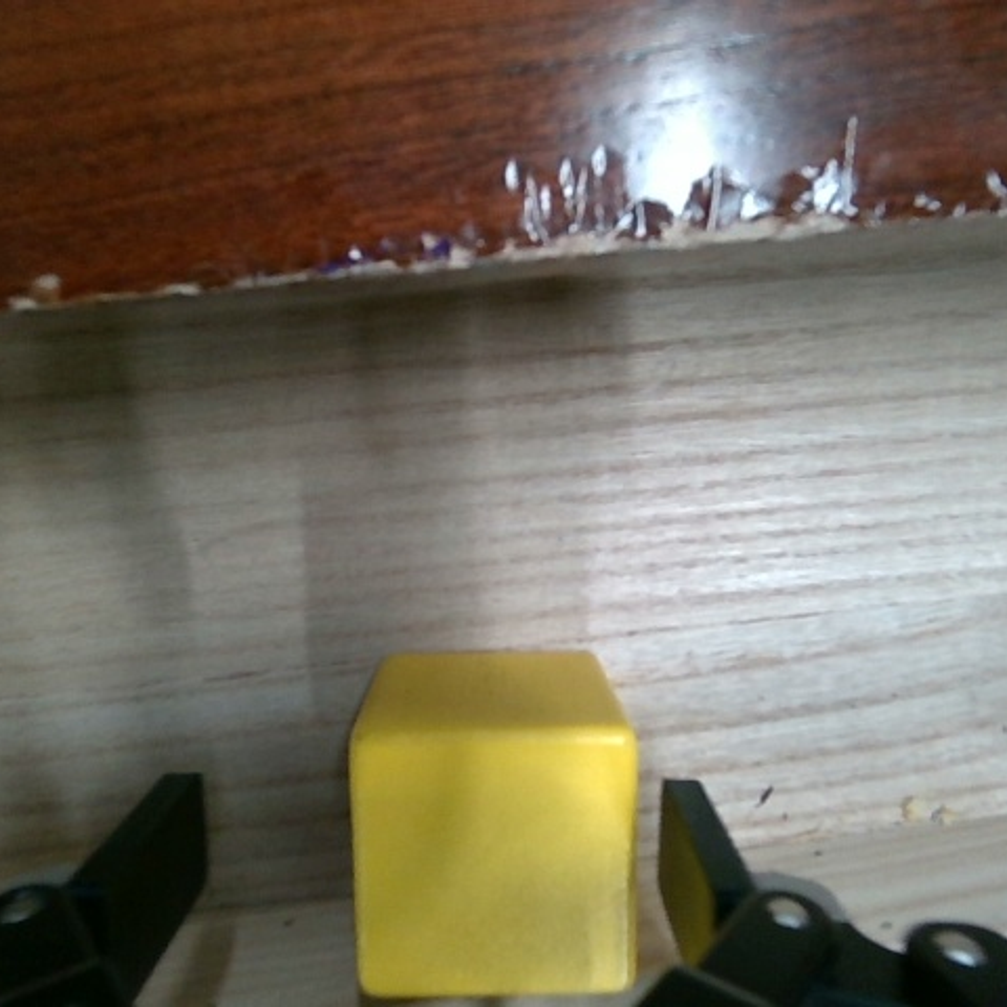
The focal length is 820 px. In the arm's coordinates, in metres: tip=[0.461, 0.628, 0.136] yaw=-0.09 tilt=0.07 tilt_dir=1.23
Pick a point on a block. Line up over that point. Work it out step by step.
Block: at (494, 821)
Spot straight below the gripper: (440, 802)
Offset right in the image ≈ 0.010 m
Offset up in the image ≈ 0.007 m (as if seen from straight overhead; perspective puts the point's pixel below the landing spot)
Image right, in the arm's axes = (cos(yaw), sin(yaw)) = (cos(-0.09), sin(-0.09)) = (0.996, -0.090)
Image up, in the arm's axes = (-sin(yaw), cos(yaw)) = (0.090, 0.996)
Move = offset right × image right + offset up × image up = 0.010 × (0.996, -0.090) + 0.007 × (0.090, 0.996) = (0.011, 0.006) m
Goal = tip + move = (0.461, 0.628) + (0.011, 0.006) = (0.472, 0.634) m
Length of the move = √(0.011² + 0.006²) = 0.013 m
Lined up before moving (within 0.02 m)? 0.013 < 0.02, so yes
